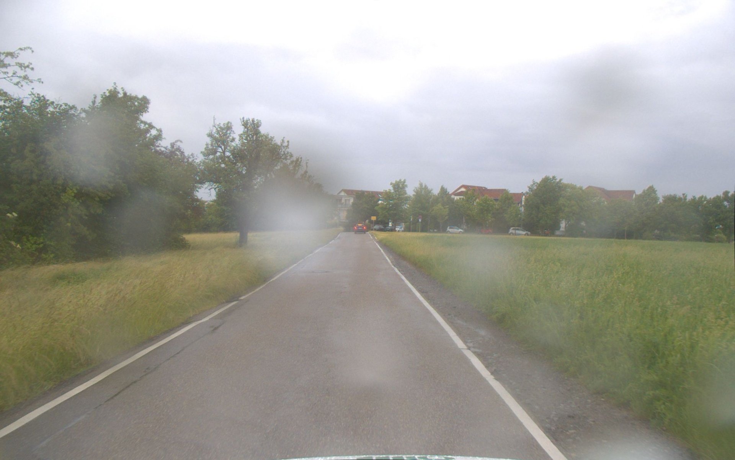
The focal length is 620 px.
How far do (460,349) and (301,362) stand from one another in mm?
2362

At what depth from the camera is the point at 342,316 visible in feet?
35.8

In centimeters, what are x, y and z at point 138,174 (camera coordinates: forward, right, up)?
(2764, -1053, 220)

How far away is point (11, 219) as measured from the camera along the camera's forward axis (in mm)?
22205

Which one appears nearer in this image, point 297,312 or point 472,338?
point 472,338

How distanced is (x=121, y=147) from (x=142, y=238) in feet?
28.9

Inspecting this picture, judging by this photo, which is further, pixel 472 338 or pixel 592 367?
pixel 472 338

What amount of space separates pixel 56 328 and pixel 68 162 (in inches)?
818

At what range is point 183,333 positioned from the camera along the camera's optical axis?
31.3ft

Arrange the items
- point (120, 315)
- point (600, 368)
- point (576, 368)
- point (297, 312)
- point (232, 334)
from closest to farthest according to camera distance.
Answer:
point (600, 368) < point (576, 368) < point (120, 315) < point (232, 334) < point (297, 312)

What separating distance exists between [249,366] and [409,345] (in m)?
2.39

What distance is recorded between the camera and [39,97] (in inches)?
1052

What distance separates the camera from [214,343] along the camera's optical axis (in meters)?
8.40

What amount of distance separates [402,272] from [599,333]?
48.0ft

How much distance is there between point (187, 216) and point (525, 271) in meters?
31.5

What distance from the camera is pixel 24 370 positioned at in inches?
217

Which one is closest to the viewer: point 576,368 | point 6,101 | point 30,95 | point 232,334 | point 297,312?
point 576,368

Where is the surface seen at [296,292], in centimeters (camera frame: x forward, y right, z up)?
(1524, -190, -155)

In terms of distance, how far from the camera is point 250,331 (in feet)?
31.0

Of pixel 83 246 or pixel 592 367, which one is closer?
pixel 592 367

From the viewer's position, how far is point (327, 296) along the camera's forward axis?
46.8 feet

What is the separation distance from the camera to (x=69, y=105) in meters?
25.9

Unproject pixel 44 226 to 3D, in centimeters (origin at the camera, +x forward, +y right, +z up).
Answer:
(2382, -1269, -2)
